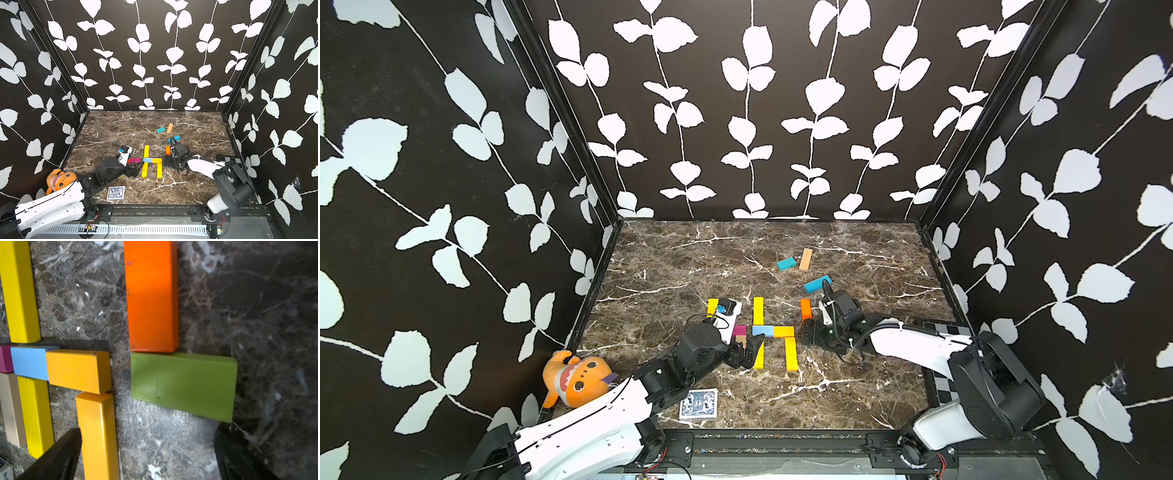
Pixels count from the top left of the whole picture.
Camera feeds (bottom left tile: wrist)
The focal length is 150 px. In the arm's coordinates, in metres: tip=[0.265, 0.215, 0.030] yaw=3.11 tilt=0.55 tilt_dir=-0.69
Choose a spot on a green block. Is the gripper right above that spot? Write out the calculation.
Green block: pixel (183, 386)
Spot straight below the gripper: (160, 416)
Gap right in the image: about 0.019 m
Gap up in the image: about 0.030 m
Image right, in the arm's axes = (cos(yaw), sin(yaw)) = (cos(3.11), sin(3.11)) = (-1.000, 0.032)
Image up, in the arm's axes = (-sin(yaw), cos(yaw)) = (-0.032, -1.000)
Move = gap right * image right + gap up * image up = 0.019 * (-1.000, 0.032) + 0.030 * (-0.032, -1.000) = (-0.020, -0.029) m
Goal = tip + move = (0.265, 0.215) + (-0.020, -0.029) = (0.245, 0.186) m
Distance to move = sqrt((-0.020)^2 + (-0.029)^2) = 0.035 m
Lined up (within 0.02 m)? 0.035 >= 0.02, so no
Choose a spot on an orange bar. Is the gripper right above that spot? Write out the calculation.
Orange bar: pixel (151, 277)
Spot straight below the gripper: (160, 416)
Gap right in the image: about -0.001 m
Gap up in the image: about 0.087 m
Image right, in the arm's axes = (cos(yaw), sin(yaw)) = (cos(3.11), sin(3.11)) = (-1.000, 0.032)
Image up, in the arm's axes = (-sin(yaw), cos(yaw)) = (-0.032, -1.000)
Move = gap right * image right + gap up * image up = -0.001 * (-1.000, 0.032) + 0.087 * (-0.032, -1.000) = (-0.002, -0.087) m
Goal = tip + move = (0.265, 0.215) + (-0.002, -0.087) = (0.263, 0.128) m
Distance to move = sqrt((-0.002)^2 + (-0.087)^2) = 0.087 m
Lined up (within 0.02 m)? 0.087 >= 0.02, so no
